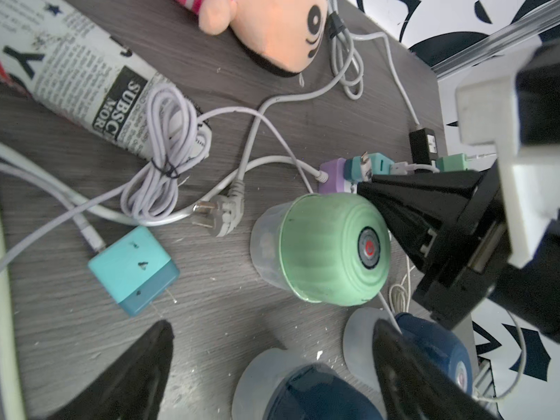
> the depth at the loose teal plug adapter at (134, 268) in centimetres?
15.3
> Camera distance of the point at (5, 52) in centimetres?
11.4
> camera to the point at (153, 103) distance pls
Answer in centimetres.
14.8
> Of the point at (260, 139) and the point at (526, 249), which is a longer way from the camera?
point at (260, 139)
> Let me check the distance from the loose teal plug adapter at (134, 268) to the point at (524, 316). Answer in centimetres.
23.6
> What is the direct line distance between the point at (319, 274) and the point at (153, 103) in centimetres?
15.5
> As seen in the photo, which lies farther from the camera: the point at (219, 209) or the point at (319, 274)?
point at (219, 209)
